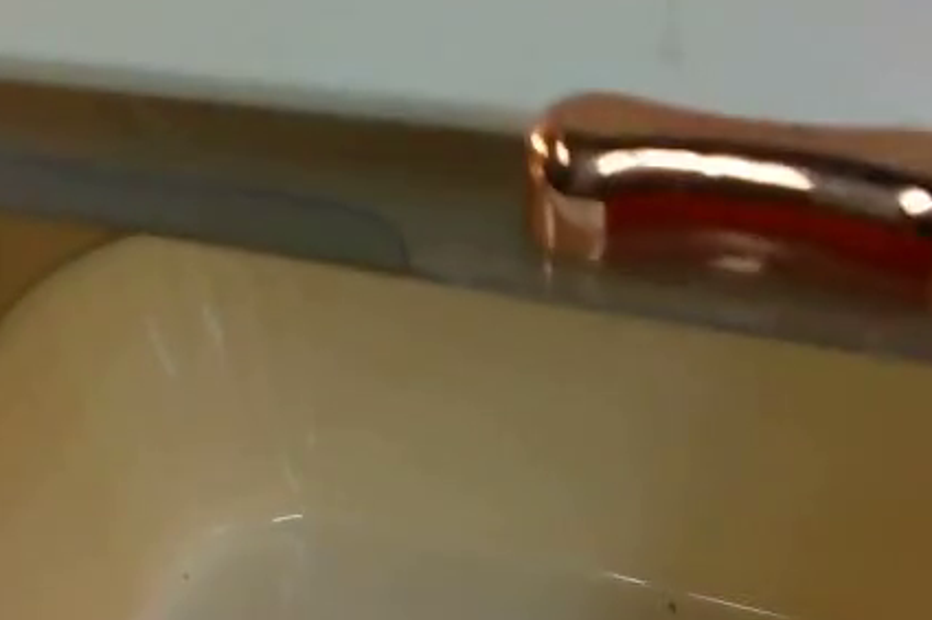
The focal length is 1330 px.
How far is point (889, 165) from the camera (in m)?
0.13
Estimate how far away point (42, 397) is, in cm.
31.7
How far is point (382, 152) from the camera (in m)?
0.15
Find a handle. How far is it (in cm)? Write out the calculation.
Pixel: (637, 180)
Opposite edges: (752, 272), (772, 124)
Size in pixels = sqrt((772 - 752)**2 + (272 - 124)**2) = 149 px
Real size ~ 1.5 cm
Distance from the camera = focal length * real size / size in pixels = 1330 * 1.5 / 149 = 13.4 cm
